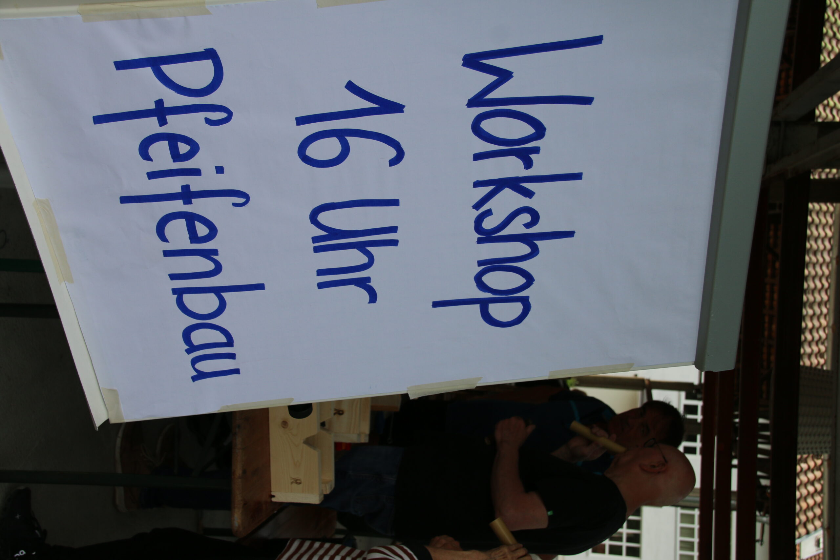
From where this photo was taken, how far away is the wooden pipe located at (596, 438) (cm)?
Roughly 205.7 centimeters.
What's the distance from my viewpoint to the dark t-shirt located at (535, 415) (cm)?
228.9 centimeters, roughly.
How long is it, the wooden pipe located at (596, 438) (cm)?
I'd guess 18.1 centimeters.
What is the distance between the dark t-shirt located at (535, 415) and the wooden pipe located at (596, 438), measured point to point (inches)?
10.8 inches
